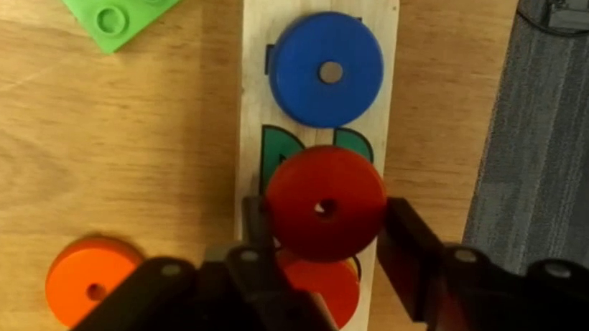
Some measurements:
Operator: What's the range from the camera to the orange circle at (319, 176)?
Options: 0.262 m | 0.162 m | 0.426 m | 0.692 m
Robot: 0.162 m
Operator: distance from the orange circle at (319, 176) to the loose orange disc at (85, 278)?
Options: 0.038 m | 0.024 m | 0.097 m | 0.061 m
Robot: 0.097 m
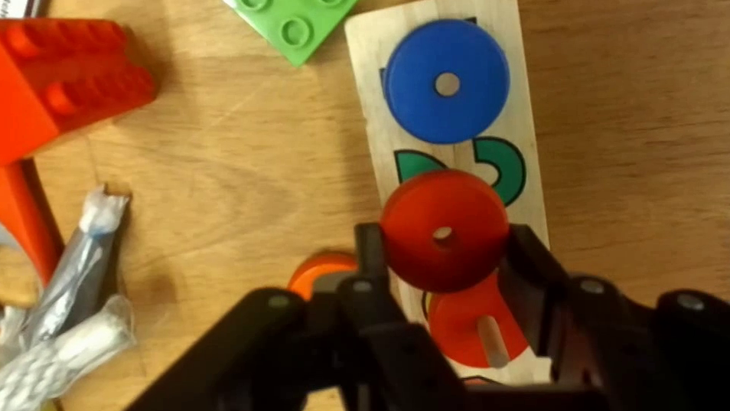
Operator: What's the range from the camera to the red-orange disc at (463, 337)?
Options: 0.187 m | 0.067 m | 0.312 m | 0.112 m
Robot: 0.187 m
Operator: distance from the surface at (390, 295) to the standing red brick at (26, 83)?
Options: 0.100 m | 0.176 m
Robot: 0.100 m
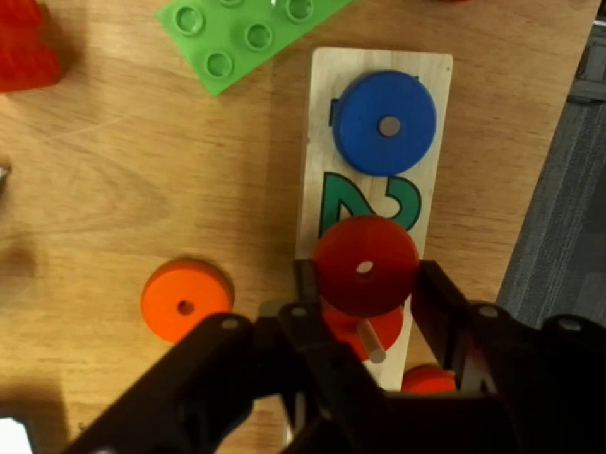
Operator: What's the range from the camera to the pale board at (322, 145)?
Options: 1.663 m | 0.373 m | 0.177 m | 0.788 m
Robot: 0.177 m
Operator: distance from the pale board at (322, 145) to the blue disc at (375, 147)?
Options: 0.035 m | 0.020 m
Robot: 0.020 m
